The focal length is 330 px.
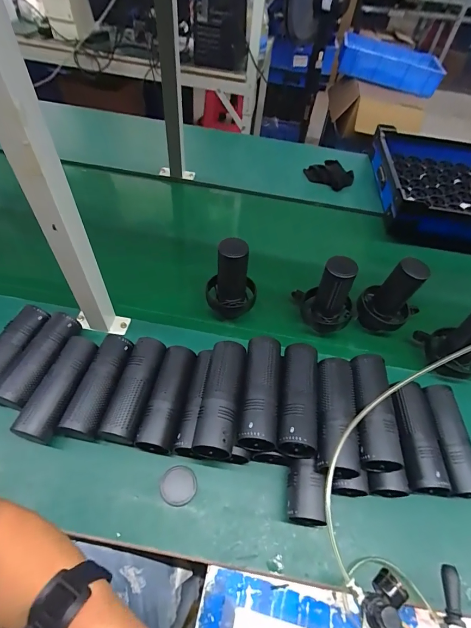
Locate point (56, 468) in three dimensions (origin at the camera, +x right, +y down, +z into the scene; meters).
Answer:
(-0.264, 0.229, 0.485)

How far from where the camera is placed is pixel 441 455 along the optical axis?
19.07 inches

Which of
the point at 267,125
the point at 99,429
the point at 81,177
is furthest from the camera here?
the point at 267,125

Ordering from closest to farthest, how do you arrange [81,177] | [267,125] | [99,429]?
[99,429] < [81,177] < [267,125]

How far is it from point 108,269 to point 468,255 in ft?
3.120

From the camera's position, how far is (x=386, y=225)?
87.7 centimetres

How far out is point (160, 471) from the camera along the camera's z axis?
488mm

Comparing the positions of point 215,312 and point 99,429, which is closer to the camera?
point 99,429

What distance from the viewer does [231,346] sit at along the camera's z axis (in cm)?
51.3

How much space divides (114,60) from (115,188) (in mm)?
1030

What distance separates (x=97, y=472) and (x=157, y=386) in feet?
0.493

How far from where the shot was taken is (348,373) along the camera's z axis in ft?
1.667

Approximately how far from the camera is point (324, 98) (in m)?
2.284

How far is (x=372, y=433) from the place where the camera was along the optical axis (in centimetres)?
45.1

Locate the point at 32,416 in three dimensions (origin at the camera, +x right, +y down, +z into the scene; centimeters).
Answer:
(-28.9, 14.6, 46.7)

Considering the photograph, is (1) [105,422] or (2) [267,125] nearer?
(1) [105,422]

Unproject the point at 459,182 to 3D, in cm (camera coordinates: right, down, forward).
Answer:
(72.7, -42.7, 106.6)

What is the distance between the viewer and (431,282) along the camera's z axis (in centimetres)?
95.6

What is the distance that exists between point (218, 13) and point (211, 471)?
76.16 inches

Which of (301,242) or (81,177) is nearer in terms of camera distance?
(81,177)

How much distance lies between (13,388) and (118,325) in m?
0.199

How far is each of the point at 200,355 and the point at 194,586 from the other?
1.226ft

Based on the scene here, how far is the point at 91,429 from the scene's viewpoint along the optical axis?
47.8 centimetres
